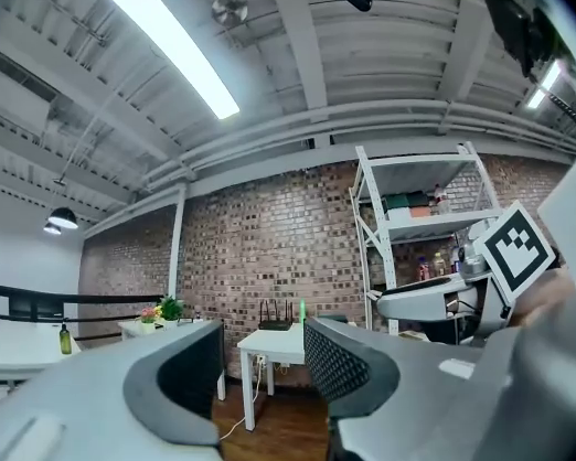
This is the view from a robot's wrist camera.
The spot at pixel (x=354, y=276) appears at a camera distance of 1.42 m.
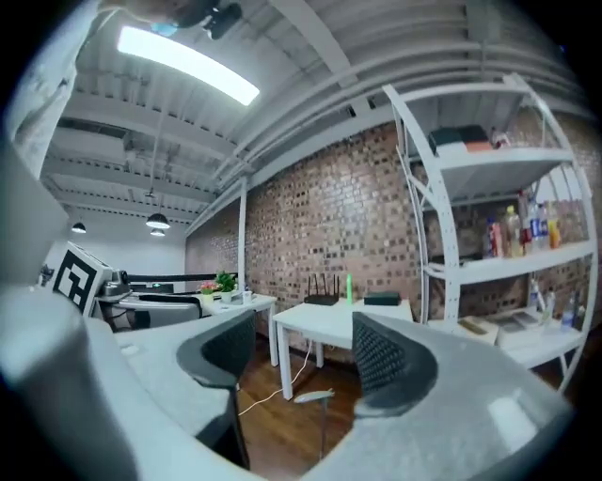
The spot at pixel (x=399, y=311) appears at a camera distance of 0.71 m.
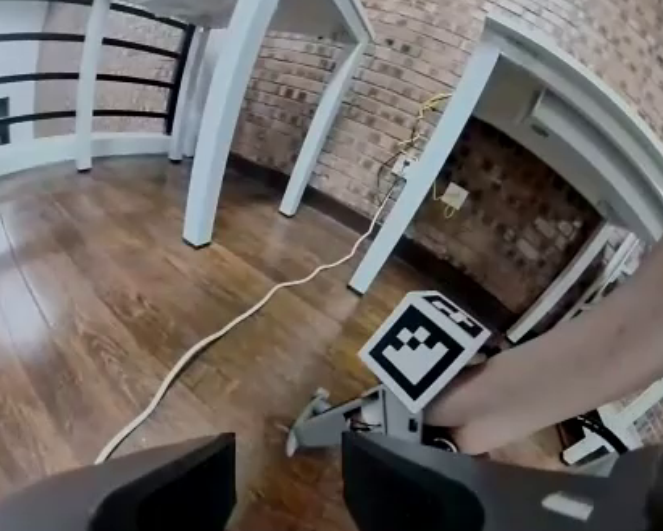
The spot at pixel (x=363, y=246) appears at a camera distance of 1.03 m.
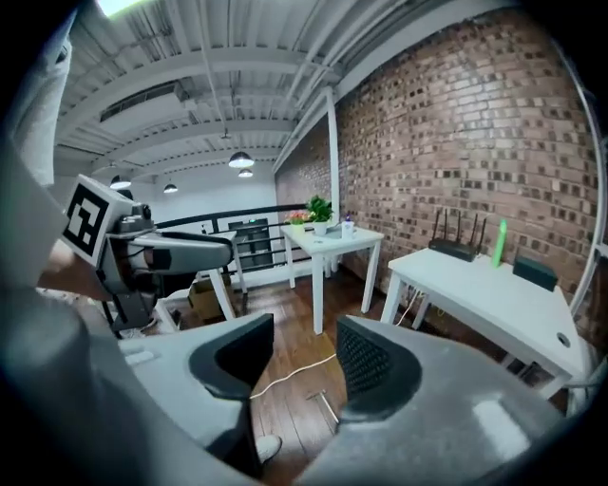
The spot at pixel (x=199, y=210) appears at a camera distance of 5.02 m.
